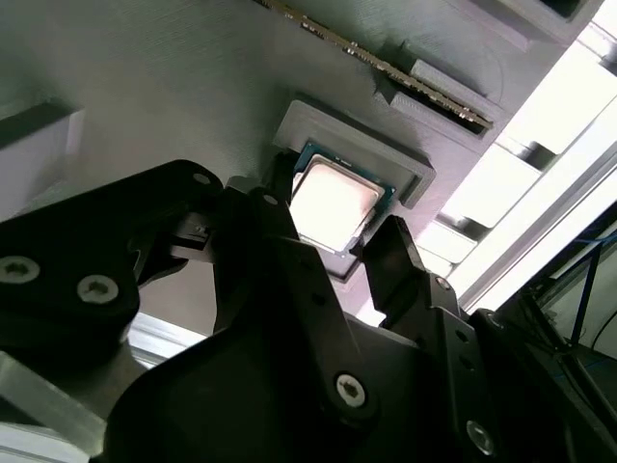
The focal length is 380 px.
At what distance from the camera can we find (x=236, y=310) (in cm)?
9.1

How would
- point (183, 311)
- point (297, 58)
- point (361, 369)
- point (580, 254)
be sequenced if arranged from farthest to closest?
point (580, 254)
point (183, 311)
point (297, 58)
point (361, 369)

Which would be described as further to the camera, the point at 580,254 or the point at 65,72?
the point at 580,254

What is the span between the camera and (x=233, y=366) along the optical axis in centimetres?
6.7

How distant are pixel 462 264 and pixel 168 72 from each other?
15.1 cm

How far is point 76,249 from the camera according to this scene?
0.070 metres

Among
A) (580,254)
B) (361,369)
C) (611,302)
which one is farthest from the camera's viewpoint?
(611,302)

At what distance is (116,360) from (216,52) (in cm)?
10.5

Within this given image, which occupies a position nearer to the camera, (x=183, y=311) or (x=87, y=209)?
(x=87, y=209)

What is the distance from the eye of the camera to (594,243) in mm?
889

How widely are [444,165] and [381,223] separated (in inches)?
1.30

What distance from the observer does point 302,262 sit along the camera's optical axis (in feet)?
0.290

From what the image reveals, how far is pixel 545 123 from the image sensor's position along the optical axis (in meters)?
0.145

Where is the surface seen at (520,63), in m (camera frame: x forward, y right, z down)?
(0.128, 0.072, -0.056)

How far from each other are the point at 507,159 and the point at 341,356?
0.124 metres

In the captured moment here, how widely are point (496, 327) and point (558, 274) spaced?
1014 millimetres

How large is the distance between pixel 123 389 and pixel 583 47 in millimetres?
169

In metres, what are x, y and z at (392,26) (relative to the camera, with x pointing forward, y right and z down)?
(0.123, 0.028, -0.066)

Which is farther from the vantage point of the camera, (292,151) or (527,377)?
(292,151)

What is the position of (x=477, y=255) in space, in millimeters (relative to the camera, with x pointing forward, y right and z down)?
(180, 80, 12)

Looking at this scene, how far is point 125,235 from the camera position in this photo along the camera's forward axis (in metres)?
0.078

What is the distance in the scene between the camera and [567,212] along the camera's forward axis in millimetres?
166

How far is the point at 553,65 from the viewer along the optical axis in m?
0.128
